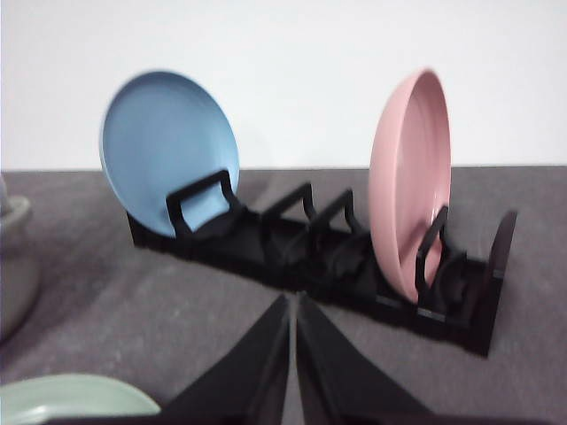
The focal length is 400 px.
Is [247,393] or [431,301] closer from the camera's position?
[247,393]

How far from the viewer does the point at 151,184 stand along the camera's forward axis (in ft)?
1.542

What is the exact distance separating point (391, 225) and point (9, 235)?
0.276m

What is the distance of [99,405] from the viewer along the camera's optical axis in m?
0.271

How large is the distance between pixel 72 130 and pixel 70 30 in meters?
0.178

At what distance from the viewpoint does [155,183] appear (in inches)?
18.79

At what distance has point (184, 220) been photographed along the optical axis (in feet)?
1.534

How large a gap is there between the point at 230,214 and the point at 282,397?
0.428m

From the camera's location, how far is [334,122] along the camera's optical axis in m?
0.709

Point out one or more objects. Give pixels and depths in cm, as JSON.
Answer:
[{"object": "blue plate", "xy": [168, 146], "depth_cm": 49.8}, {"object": "black rack", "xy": [310, 251], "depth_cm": 37.8}]

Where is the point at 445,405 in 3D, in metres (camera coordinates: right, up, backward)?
(0.106, -0.134, -0.278)

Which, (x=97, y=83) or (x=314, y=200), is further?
(x=97, y=83)

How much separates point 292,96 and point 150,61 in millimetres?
255

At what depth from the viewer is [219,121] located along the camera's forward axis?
545mm

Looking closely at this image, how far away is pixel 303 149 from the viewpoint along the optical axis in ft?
2.407

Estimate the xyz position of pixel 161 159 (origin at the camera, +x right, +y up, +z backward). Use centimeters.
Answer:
(-15.8, 6.3, -48.9)

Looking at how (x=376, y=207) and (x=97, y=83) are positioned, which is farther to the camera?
(x=97, y=83)

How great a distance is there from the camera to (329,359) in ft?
0.277
